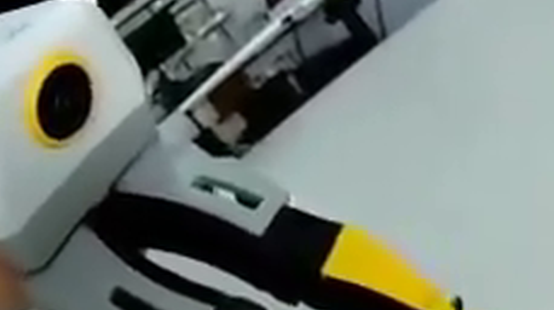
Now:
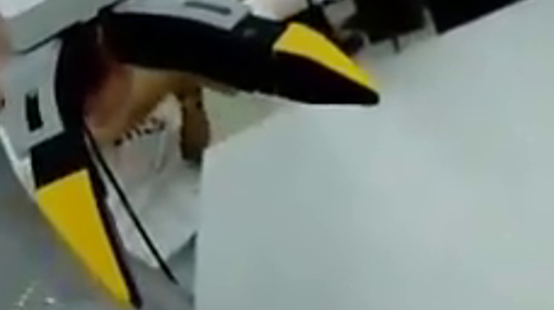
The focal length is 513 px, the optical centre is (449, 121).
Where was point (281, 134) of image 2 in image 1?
hidden
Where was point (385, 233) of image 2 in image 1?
hidden
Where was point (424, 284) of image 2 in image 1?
hidden
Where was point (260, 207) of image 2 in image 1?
hidden
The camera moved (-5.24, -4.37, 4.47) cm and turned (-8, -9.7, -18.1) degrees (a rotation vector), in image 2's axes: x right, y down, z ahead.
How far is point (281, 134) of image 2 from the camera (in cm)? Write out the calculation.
Match in image 1: hidden, so can't triangulate
Depth ~ 51.1 cm
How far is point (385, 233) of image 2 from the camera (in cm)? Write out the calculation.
Match in image 1: hidden, so can't triangulate
Depth ~ 29.6 cm
